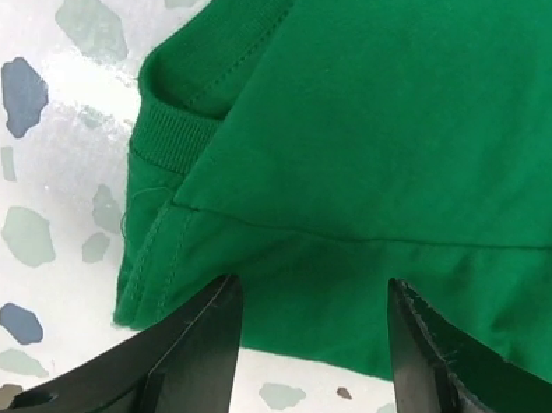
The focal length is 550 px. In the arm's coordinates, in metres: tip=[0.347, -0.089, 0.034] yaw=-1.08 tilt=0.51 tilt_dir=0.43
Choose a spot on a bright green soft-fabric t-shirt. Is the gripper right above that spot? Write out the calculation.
Bright green soft-fabric t-shirt: at (478, 81)
Where the gripper would land: (313, 263)
Error right in the image ~ 0.044 m
Error up in the image ~ 0.053 m
Image right, in the arm's axes = (cos(yaw), sin(yaw)) = (cos(-1.08), sin(-1.08)) = (0.471, -0.882)
Image up, in the arm's axes = (-sin(yaw), cos(yaw)) = (0.882, 0.471)
Move = error right * image right + error up * image up = 0.044 * (0.471, -0.882) + 0.053 * (0.882, 0.471) = (0.067, -0.014) m
New position = tip + move = (0.347, -0.089) + (0.067, -0.014) = (0.414, -0.103) m
Distance to move = sqrt(0.067**2 + (-0.014)**2) = 0.068 m
Lined up (within 0.02 m)? 0.068 >= 0.02, so no
